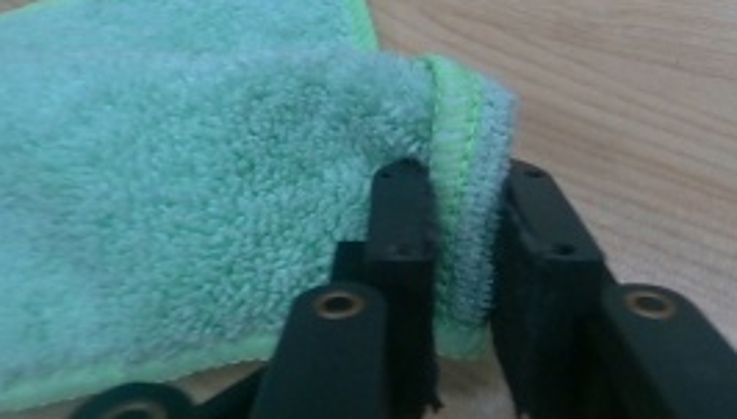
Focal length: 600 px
> Quick sanity check: pixel 15,364 more than 200 mm out from the camera?
[a] Yes
[b] No
b
> Quick sanity check: pixel 735,240 more than 200 mm out from the camera?
[a] Yes
[b] No
b
> Quick sanity check: pixel 516,381 more than 100 mm out from the camera?
[a] Yes
[b] No
b
> Quick sanity check: pixel 120,9 more than 100 mm out from the camera?
[a] No
[b] Yes
b
> Quick sanity check: pixel 131,190 more than 200 mm out from the camera?
[a] No
[b] Yes
a
> Quick sanity check: pixel 317,337 more than 100 mm out from the camera?
[a] Yes
[b] No
b
> Check whether the distance from the camera to pixel 428,334 is below 50 mm.
[a] No
[b] Yes
a
> Estimate, in the real 3D scene, the distance from pixel 735,240 to pixel 317,337.
[a] 163 mm
[b] 84 mm
b
